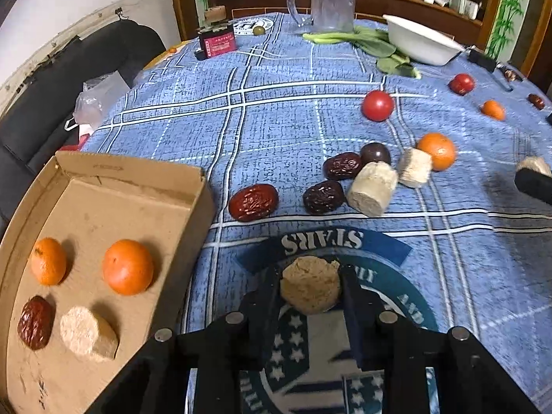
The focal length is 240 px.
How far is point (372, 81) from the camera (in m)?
0.246
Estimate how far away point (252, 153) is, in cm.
18.5
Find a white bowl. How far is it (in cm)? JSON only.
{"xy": [420, 42], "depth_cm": 27.6}
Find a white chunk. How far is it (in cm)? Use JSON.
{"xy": [370, 194], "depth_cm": 13.9}
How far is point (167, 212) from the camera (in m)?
0.151
